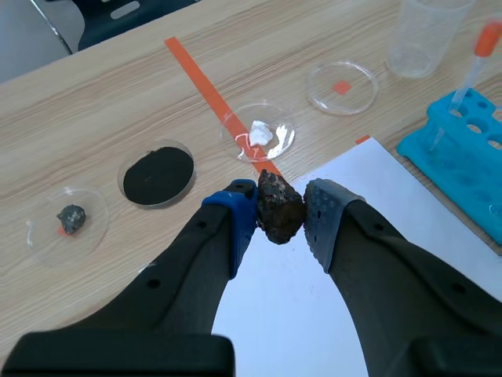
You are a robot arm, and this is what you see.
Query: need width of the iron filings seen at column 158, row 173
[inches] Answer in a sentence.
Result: The breadth of the iron filings seen at column 158, row 173 is about 3.3 in.
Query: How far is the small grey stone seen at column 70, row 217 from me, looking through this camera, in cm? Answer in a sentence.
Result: The z-distance from the camera to the small grey stone seen at column 70, row 217 is 32.3 cm.
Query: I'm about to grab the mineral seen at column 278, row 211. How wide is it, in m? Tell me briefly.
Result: The mineral seen at column 278, row 211 measures 0.022 m across.
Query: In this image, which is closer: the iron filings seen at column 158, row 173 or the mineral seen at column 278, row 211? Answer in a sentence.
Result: Weighing the iron filings seen at column 158, row 173 against the mineral seen at column 278, row 211 for camera distance, the nearer is the mineral.
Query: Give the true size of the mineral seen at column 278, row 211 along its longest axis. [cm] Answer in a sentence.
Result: In the real world, the longest dimension of the mineral seen at column 278, row 211 is about 3.2 cm.
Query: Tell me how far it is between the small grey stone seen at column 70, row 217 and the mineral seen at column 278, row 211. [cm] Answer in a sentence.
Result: The actual distance between the small grey stone seen at column 70, row 217 and the mineral seen at column 278, row 211 is close to 27.6 cm.
